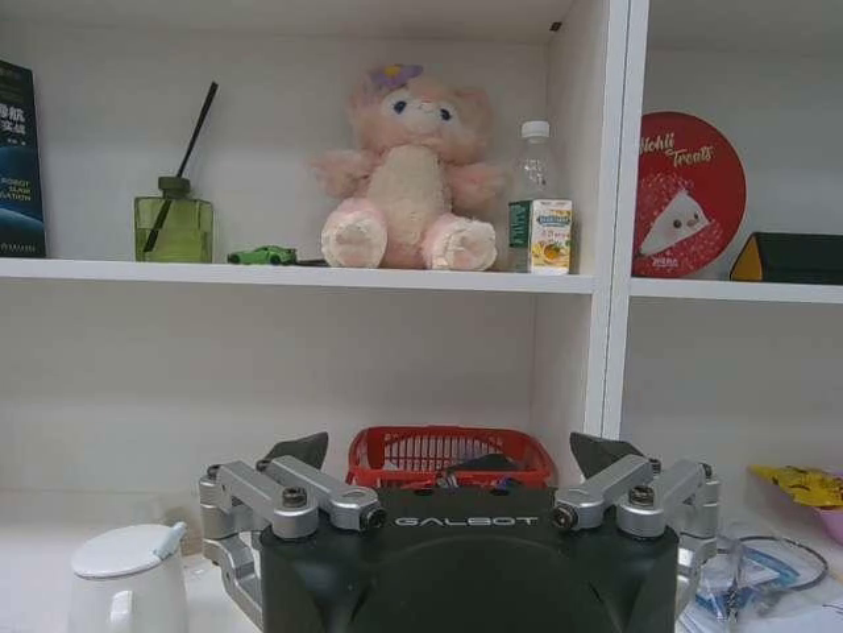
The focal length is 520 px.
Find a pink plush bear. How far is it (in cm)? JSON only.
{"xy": [405, 164], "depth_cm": 63.0}
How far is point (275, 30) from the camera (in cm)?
69.7
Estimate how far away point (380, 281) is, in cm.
51.0
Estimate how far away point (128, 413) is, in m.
0.765
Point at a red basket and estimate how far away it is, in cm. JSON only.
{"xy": [452, 456], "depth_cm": 76.5}
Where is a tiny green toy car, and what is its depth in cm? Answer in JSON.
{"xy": [264, 255], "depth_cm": 60.9}
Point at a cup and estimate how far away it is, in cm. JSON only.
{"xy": [125, 579], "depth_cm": 41.9}
